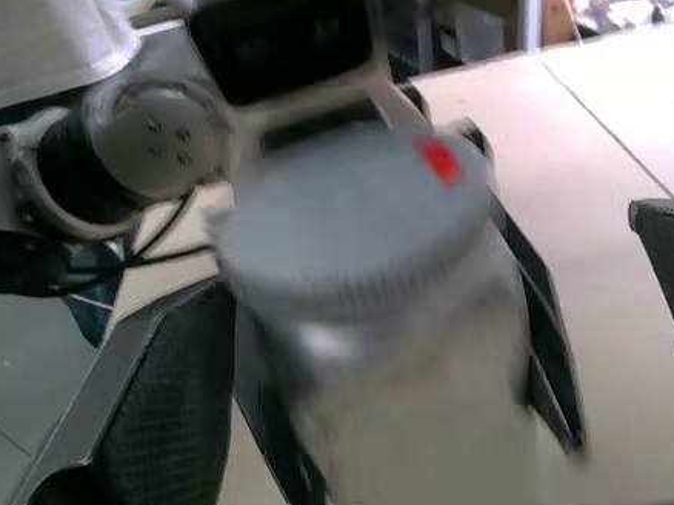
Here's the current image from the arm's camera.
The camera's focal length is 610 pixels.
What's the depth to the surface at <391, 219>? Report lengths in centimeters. It's roughly 9.5 centimeters from the lens.
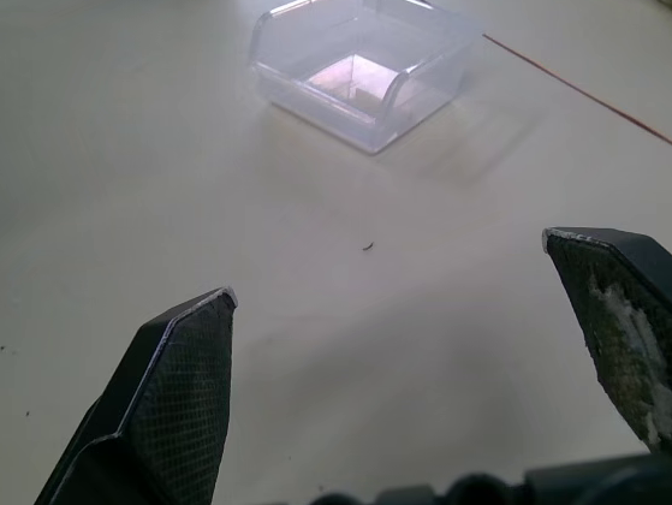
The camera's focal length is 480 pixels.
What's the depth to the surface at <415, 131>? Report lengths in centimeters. It's roughly 23.8 centimeters from the lens.
